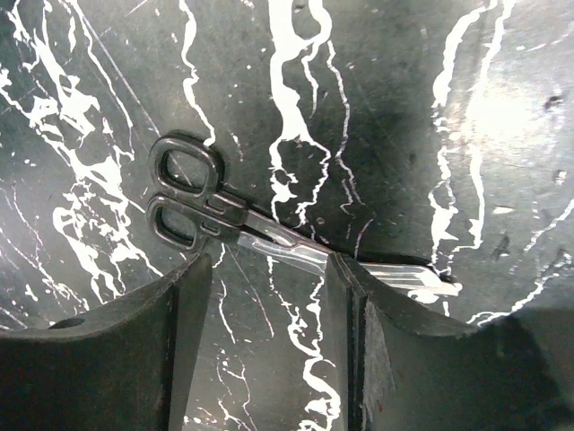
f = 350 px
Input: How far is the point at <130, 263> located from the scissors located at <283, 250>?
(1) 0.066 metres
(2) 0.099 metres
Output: 2
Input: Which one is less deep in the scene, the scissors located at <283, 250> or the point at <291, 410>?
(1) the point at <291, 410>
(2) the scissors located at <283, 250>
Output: 2
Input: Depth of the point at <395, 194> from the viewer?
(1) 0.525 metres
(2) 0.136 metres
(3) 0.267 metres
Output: 2
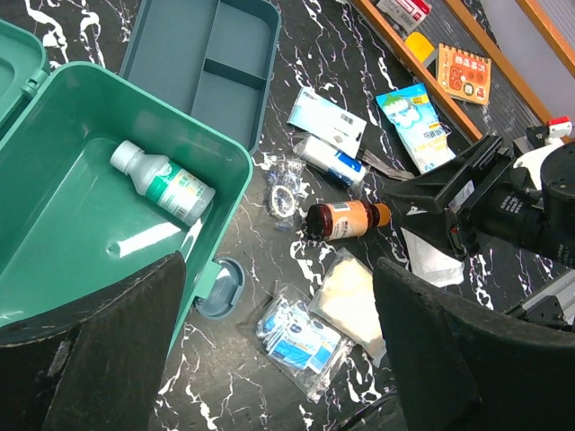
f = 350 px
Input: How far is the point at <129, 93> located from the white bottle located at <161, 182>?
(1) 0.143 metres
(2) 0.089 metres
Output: 2
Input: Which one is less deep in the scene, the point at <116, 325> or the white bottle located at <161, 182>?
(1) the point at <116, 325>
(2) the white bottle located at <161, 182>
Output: 1
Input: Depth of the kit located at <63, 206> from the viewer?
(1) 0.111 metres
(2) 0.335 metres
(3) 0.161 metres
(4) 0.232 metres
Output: 2
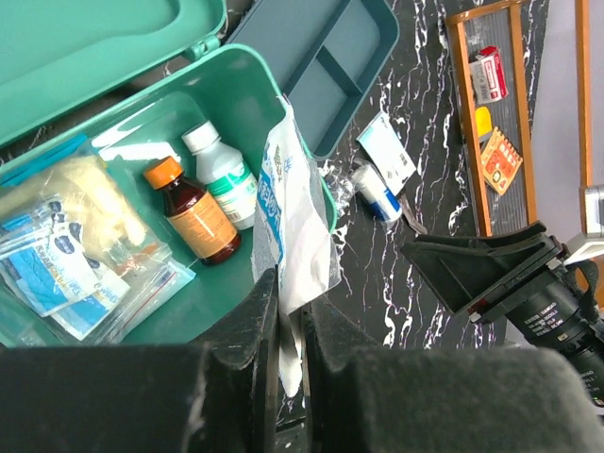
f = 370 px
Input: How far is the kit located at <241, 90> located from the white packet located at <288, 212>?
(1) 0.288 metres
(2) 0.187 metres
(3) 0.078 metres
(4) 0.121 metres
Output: 2
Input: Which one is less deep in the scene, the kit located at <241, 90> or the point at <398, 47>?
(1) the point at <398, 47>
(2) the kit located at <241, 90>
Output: 2
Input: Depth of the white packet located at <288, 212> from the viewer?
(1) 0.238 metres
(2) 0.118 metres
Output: 2
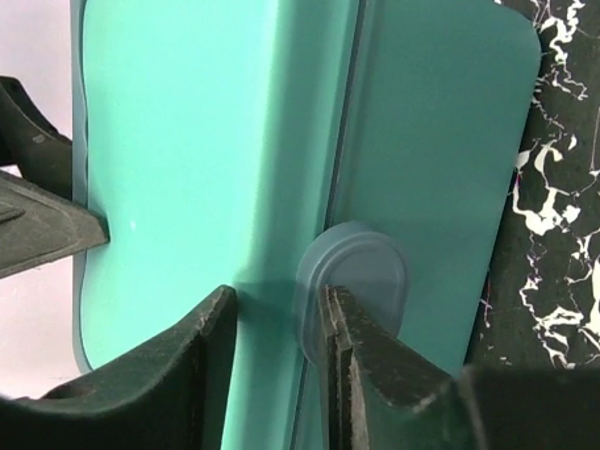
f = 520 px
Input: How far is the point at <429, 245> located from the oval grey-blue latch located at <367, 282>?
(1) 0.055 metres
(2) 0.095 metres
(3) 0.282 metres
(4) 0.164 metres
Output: 1
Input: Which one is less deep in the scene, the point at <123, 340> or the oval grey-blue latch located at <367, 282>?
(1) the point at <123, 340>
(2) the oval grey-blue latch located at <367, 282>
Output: 2
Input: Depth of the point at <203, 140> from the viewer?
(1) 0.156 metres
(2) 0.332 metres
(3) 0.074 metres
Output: 1
